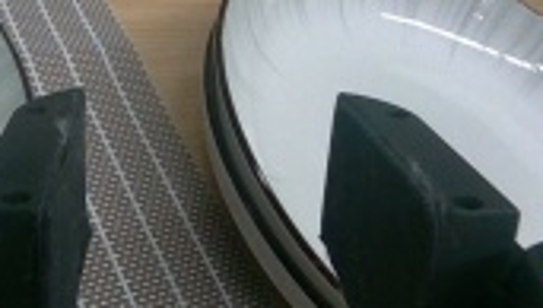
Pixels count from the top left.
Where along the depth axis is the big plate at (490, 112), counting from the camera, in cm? 27.6 cm
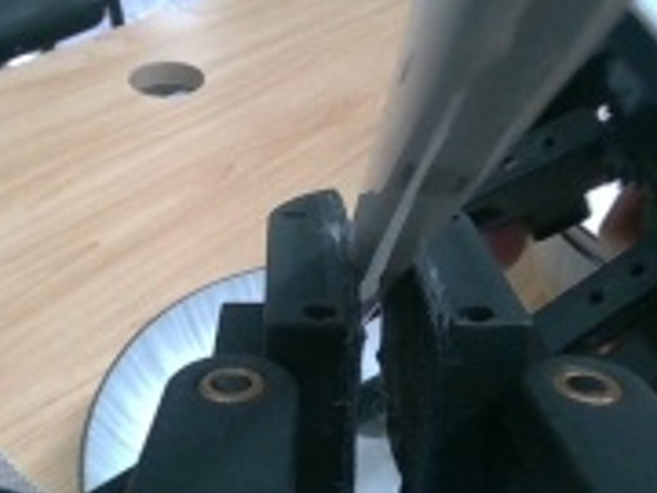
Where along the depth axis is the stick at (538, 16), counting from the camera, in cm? 4.2 cm
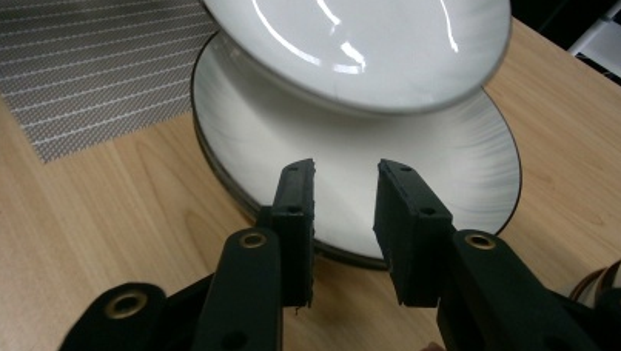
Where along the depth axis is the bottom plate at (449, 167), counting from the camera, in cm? 20.4 cm
